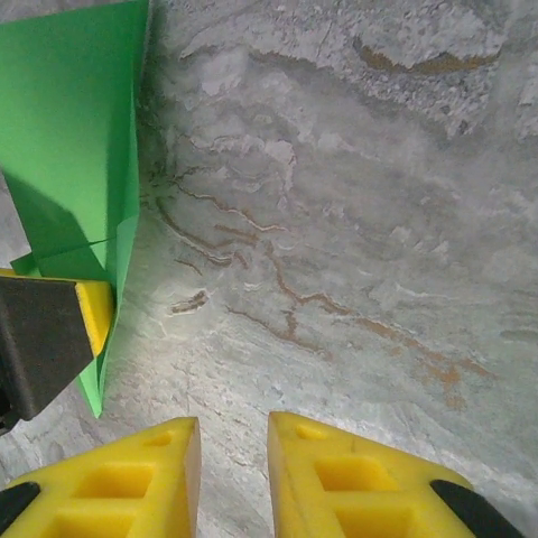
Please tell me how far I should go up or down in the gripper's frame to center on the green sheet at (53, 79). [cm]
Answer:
Move the gripper 6.6 cm up.
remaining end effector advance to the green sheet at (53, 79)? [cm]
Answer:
About 13.7 cm.
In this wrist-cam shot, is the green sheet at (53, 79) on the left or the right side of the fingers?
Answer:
Should be left.
